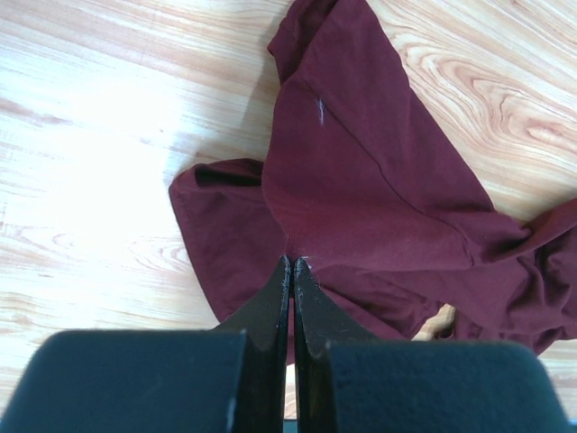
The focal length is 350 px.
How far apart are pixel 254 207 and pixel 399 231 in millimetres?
124

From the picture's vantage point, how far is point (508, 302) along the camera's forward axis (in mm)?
370

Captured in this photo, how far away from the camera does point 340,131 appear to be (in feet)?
0.910

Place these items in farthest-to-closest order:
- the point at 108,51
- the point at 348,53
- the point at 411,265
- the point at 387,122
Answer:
1. the point at 411,265
2. the point at 387,122
3. the point at 348,53
4. the point at 108,51

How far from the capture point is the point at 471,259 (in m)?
0.336

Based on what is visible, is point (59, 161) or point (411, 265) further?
point (411, 265)

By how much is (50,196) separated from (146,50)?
0.392 feet

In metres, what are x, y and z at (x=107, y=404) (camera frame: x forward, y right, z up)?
(0.029, -0.016, -0.015)

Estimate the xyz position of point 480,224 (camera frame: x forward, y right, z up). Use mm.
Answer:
(332, 176, -5)

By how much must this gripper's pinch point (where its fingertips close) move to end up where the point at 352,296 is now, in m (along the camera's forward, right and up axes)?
(0.187, 0.057, -0.053)

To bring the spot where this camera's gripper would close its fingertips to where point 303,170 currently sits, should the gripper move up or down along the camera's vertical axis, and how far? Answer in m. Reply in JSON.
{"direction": "up", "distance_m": 0.058}

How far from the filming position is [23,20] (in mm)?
206

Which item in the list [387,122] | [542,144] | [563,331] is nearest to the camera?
[387,122]

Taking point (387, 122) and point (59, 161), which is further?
point (387, 122)

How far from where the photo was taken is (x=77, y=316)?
0.900ft

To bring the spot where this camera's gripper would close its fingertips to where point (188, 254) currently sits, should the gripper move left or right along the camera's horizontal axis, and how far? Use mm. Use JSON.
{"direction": "left", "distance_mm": 83}

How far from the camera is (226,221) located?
280mm

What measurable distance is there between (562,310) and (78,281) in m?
0.466

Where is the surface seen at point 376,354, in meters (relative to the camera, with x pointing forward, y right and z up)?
(0.032, 0.007, -0.012)

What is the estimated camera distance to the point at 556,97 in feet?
1.091

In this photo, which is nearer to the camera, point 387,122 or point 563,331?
point 387,122

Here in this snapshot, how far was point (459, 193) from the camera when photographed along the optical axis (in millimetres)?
326

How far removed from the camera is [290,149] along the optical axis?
0.872 ft

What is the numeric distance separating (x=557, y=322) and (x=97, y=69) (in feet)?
1.588

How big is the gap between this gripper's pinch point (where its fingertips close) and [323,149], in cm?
14.9

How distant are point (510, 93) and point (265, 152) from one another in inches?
9.15

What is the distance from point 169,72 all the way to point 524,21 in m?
0.295
